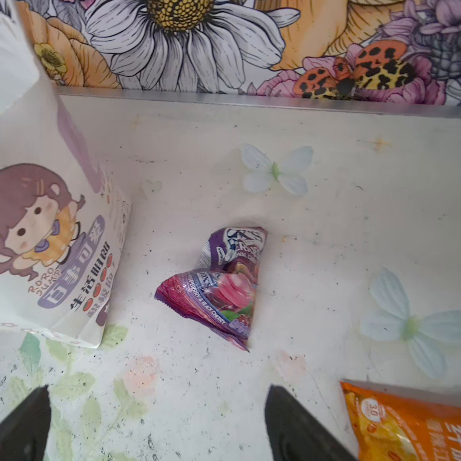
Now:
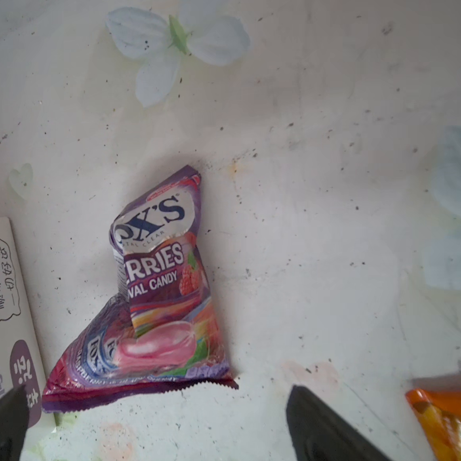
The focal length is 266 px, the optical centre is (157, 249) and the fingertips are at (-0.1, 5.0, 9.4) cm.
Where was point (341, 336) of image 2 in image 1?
[314, 344]
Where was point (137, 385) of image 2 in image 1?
[205, 313]
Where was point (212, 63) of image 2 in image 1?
[287, 190]
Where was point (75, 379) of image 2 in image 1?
[183, 286]
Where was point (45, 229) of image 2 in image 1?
[154, 219]
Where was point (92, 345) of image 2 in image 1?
[201, 274]
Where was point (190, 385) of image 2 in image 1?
[224, 335]
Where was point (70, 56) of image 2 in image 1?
[213, 148]
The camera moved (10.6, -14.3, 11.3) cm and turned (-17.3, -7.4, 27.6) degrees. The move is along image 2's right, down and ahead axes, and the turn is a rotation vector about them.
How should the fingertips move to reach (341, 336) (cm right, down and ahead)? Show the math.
Same point in image 1: (314, 344)
Lens distortion: small
Without the rotation = (314, 344) rotated by (17.3, 7.4, -27.6) degrees = (370, 171)
Parallax in y = 171 − 336 = -165 px
Pixels from centre = 171 − 249 = -78 px
Depth = (focal length × move down − pixels from centre × move ahead) / parallax = (266 × (-14.3) − (-78) × 11.3) / (-165) = (-3803.8 − (-881.4)) / (-165) = -2922.4 / (-165) = 17.7 cm
Right of the camera ≈ 12.3 cm
Down from the camera ≈ 5.4 cm
From the fingertips = (right, down, depth) − fingertips = (12.3, 5.4, 17.7) − (-0.1, 5.0, 9.4) = (12.4, 0.4, 8.3) cm
Is that point where the fingertips would close? no
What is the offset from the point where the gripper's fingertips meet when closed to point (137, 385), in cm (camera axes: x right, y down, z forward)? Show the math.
Same point in image 1: (205, 313)
Lens distortion: small
Without the rotation = (205, 313) rotated by (17.3, 7.4, -27.6) degrees = (245, 197)
Parallax in y = 197 − 385 = -188 px
Pixels from centre = 197 − 249 = -52 px
Depth = (focal length × move down − pixels from centre × move ahead) / parallax = (266 × (-14.3) − (-52) × 11.3) / (-188) = (-3803.8 − (-587.6)) / (-188) = -3216.2 / (-188) = 17.1 cm
Right of the camera ≈ -1.3 cm
Down from the camera ≈ 8.1 cm
From the fingertips = (right, down, depth) − fingertips = (-1.3, 8.1, 17.1) − (-0.1, 5.0, 9.4) = (-1.2, 3.1, 7.7) cm
Is that point where the fingertips would close? no
